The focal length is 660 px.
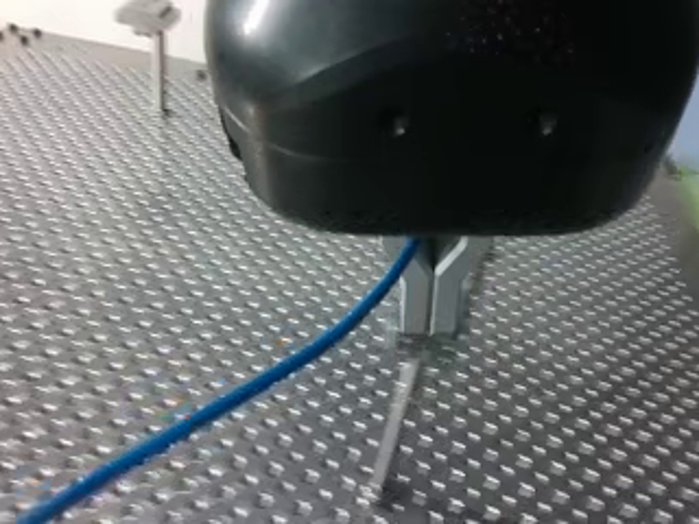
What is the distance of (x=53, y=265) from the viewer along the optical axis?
0.477 meters

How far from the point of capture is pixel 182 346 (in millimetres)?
430

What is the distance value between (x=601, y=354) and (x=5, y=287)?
16.24 inches

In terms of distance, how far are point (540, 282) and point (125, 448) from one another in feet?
1.112

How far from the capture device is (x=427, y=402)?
41.2 cm

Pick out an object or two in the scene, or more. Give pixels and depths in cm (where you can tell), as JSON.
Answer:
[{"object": "blue cable", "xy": [239, 394]}, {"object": "thin post", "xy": [396, 431], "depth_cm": 32.1}]

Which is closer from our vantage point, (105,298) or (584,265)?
(105,298)

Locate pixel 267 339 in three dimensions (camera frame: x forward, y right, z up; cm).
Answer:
(44.0, -5.4, -5.1)

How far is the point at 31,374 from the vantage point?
1.289ft

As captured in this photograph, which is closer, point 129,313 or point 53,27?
point 129,313

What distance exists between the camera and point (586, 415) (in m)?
0.420

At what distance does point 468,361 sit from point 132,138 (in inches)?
15.46

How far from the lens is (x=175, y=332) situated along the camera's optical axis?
0.437m

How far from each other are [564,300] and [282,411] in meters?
0.254

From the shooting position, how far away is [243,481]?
0.352 m

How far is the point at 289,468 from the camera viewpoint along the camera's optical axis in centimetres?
36.0

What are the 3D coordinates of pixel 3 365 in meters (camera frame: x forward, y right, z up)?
(0.397, -0.201, -0.061)

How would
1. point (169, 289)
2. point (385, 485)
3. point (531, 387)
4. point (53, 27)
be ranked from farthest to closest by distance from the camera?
point (53, 27), point (169, 289), point (531, 387), point (385, 485)
